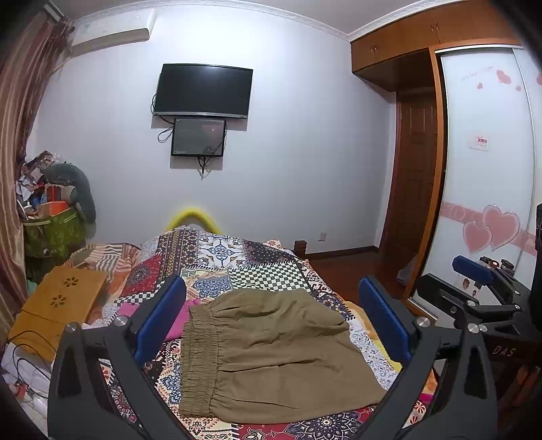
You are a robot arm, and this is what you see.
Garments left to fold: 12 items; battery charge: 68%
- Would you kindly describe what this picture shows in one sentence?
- The picture shows a bedroom in which a black gripper with blue pads faces a bed with a multicoloured patterned cover and an olive-brown garment laid on top.
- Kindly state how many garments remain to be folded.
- 12 items
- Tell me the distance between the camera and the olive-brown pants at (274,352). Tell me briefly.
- Around 0.35 m.
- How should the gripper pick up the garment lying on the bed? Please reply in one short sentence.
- It should pinch a fold of the garment gently and lift slowly, without catching the bedspread beneath.
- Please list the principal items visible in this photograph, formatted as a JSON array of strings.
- ["bed", "patterned bedspread", "olive-brown garment", "wall-mounted screens", "air conditioner", "curtain", "wardrobe with heart decorations", "black and blue gripper"]
